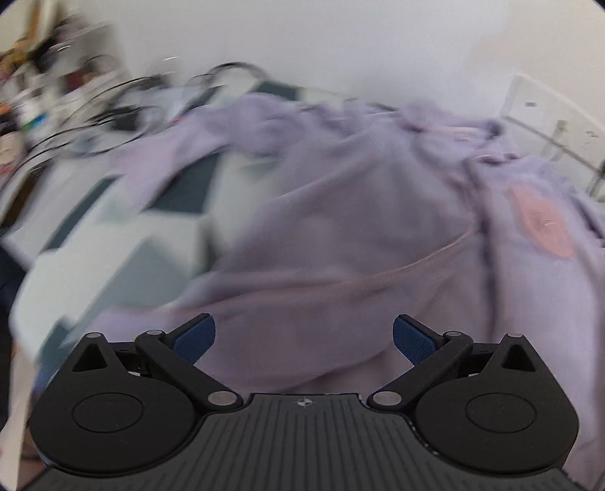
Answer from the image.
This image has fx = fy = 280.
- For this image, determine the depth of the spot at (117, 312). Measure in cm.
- 22.8 centimetres
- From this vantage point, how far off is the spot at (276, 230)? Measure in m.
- 0.254 metres
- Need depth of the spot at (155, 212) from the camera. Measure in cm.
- 30.5 centimetres
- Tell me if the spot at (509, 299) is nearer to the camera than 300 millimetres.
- yes
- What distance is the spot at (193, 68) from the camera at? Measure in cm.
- 50.9 centimetres
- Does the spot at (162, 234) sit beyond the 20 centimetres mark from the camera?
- yes
